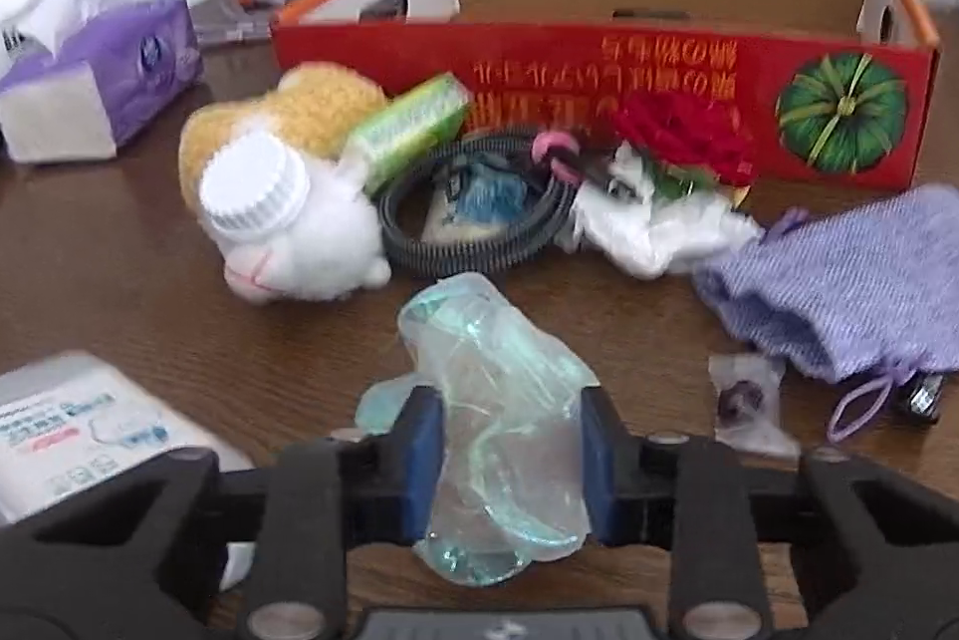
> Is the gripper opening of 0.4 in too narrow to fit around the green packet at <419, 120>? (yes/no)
Yes.
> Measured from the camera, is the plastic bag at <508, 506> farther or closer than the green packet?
Closer.
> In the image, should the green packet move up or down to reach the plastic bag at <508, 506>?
Down.
